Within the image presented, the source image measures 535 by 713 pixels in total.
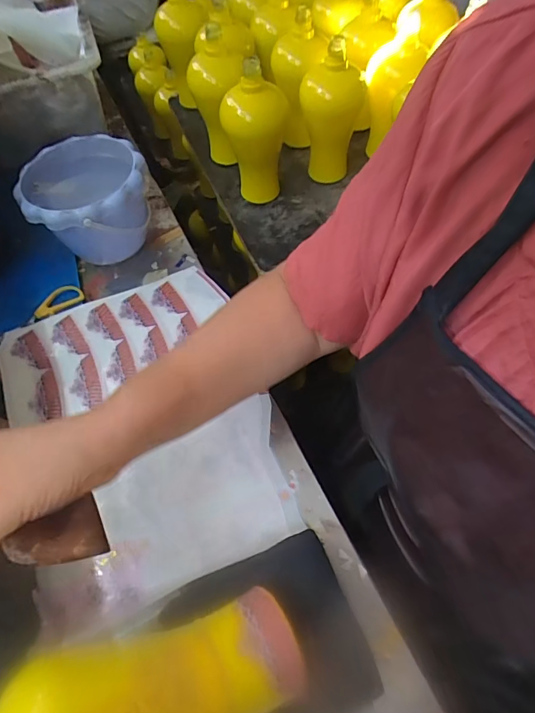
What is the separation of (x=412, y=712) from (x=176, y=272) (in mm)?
530

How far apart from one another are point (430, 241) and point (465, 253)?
0.069 feet

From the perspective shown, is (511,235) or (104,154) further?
(104,154)

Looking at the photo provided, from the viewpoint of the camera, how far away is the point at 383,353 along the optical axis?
1.007 feet

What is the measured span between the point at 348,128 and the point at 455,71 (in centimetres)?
53.3

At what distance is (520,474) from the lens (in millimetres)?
237

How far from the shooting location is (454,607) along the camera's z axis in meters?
0.32

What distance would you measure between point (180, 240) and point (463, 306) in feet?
1.54

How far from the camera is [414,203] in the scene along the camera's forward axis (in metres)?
0.25

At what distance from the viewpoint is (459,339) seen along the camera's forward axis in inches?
9.94

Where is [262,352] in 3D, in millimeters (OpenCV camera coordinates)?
(-4, -3, 378)

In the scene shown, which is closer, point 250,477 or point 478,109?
point 478,109

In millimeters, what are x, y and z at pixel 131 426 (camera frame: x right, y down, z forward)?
(-93, 48, 294)

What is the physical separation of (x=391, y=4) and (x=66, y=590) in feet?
3.36

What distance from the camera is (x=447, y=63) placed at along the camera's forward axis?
0.731 ft

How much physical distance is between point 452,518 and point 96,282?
528mm

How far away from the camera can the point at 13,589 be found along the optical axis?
0.37 m

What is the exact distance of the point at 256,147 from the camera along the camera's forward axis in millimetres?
685

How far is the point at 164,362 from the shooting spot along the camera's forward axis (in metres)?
0.32

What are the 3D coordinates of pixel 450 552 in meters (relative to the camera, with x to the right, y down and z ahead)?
(0.125, 0.134, 0.292)

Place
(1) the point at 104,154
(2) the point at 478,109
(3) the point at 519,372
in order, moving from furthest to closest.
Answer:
(1) the point at 104,154, (3) the point at 519,372, (2) the point at 478,109

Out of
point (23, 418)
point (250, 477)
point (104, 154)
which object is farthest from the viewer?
point (104, 154)

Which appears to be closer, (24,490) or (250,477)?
(24,490)
